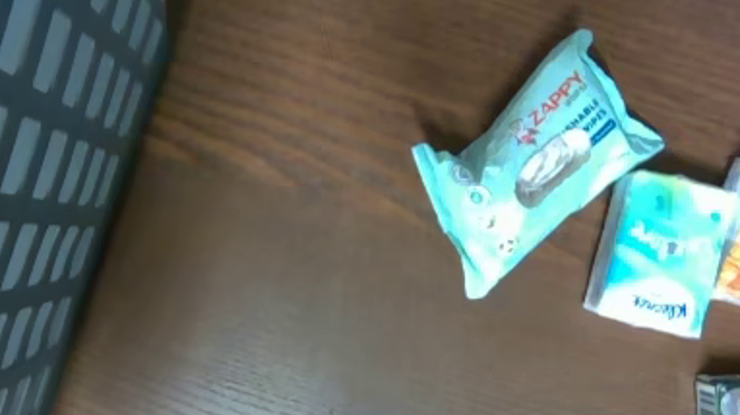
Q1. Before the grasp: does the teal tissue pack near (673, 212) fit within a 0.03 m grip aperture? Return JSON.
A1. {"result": false}

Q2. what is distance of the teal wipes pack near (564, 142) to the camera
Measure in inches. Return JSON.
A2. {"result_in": 11.7}

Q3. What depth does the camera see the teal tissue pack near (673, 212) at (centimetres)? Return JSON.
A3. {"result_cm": 30.2}

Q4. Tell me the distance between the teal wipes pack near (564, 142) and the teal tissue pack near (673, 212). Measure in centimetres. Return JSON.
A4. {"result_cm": 6.4}

